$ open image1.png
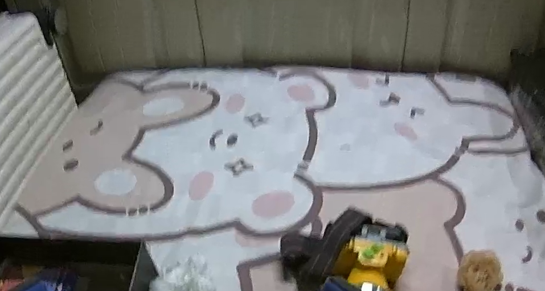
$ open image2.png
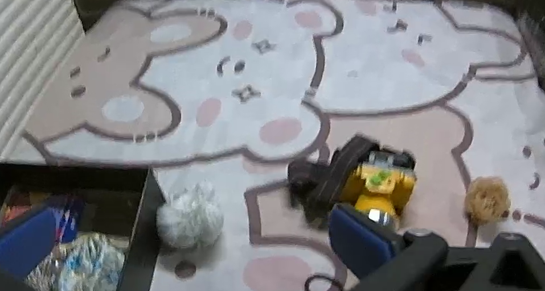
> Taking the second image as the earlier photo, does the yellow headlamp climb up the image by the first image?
No.
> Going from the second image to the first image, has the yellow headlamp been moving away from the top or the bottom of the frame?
The top.
